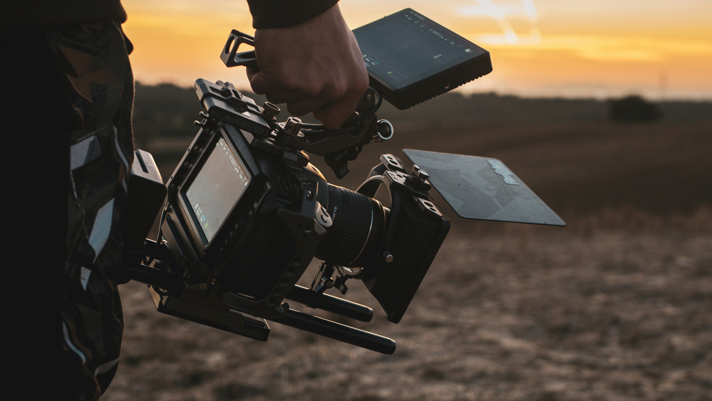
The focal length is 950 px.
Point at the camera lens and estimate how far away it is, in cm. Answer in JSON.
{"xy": [351, 228], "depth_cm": 102.4}
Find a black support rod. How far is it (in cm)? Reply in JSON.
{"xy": [336, 331], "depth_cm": 102.0}
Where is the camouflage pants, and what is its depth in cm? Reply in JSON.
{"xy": [94, 222], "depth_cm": 78.6}
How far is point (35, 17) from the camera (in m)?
0.748
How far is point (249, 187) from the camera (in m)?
0.916
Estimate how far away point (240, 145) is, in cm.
95.4
